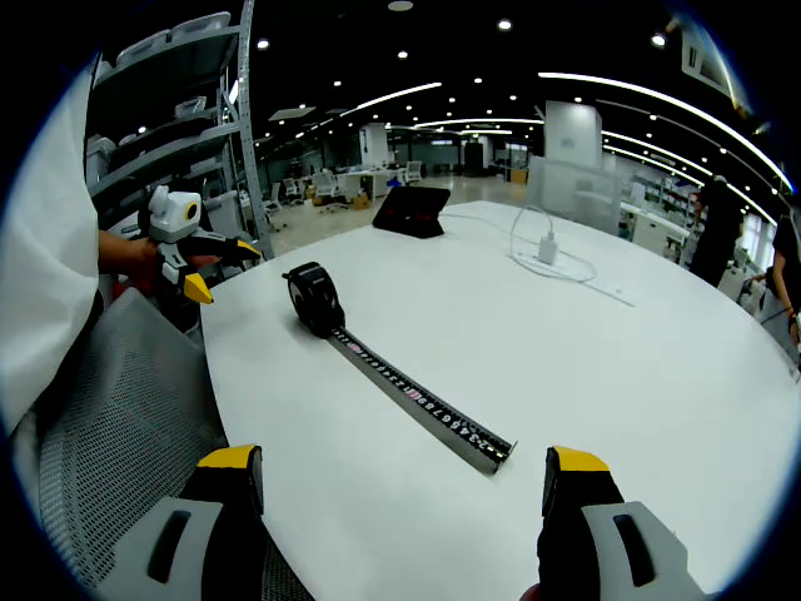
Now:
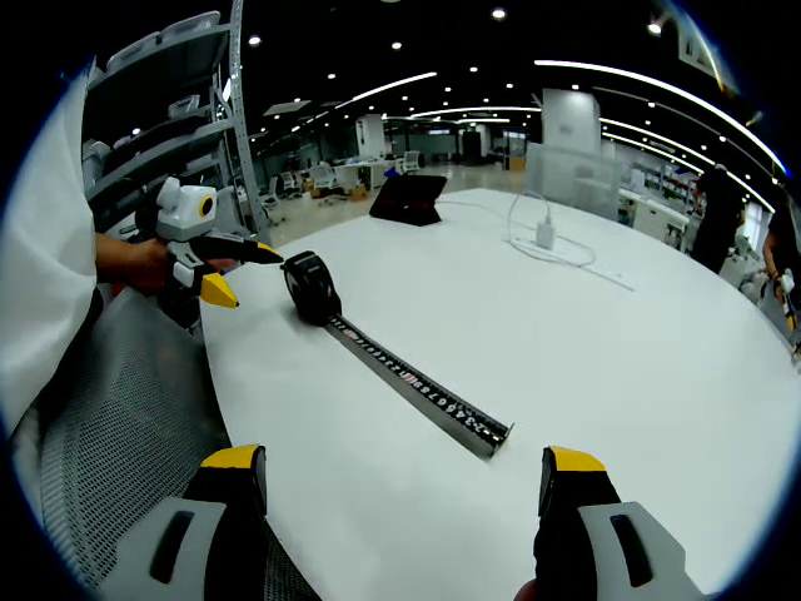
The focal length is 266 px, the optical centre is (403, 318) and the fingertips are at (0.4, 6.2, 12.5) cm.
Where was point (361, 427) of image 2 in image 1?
[364, 440]
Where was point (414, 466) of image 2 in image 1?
[415, 478]
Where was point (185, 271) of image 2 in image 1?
[172, 271]
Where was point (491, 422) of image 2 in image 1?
[494, 439]
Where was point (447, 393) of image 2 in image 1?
[451, 410]
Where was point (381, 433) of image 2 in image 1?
[384, 447]
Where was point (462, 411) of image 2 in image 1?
[466, 428]
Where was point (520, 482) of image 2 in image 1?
[521, 497]
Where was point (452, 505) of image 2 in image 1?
[455, 518]
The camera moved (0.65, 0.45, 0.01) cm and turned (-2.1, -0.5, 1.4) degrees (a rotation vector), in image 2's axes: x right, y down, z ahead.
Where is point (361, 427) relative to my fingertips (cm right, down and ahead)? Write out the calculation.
Same point in image 1: (364, 440)
Lens distortion: small
Corrected for the turn = (364, 440) rotated by (2.1, 0.5, -1.4) degrees = (370, 429)
Disparity in x = 370 - 361 = 9 px, too small to triangulate
Estimated depth ≈ 20.2 cm
Right of the camera ≈ -3.5 cm
Down from the camera ≈ 8.9 cm
Offset = (right, down, depth) - fingertips = (-3.5, 8.9, 20.2) - (0.4, 6.2, 12.5) = (-3.9, 2.7, 7.7) cm
Would closing now pinch that exact spot? no
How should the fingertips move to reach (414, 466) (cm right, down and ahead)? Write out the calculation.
Same point in image 1: (415, 478)
Lens distortion: too large to triangulate
Estimated depth ≈ 17.3 cm
Right of the camera ≈ 0.8 cm
Down from the camera ≈ 10.8 cm
Offset = (right, down, depth) - fingertips = (0.8, 10.8, 17.3) - (0.4, 6.2, 12.5) = (0.4, 4.6, 4.8) cm
Would closing now pinch that exact spot? no
